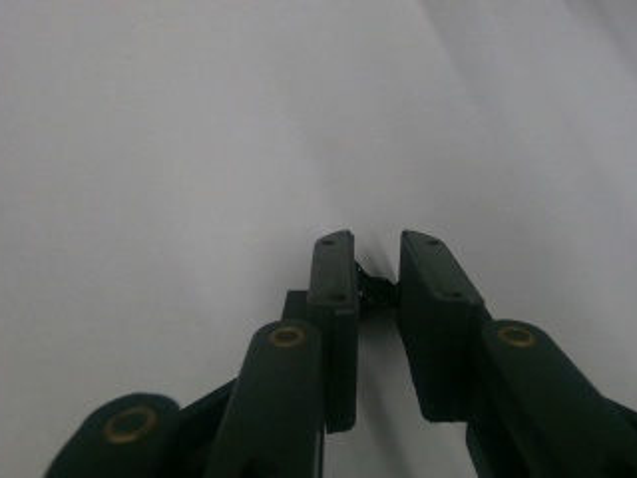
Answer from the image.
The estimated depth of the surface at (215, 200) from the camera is 0.121 metres.
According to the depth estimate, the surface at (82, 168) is 0.122 metres from the camera.
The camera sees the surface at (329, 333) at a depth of 0.072 metres.
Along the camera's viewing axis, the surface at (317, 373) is 0.061 metres out.
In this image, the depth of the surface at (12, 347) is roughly 0.111 metres.
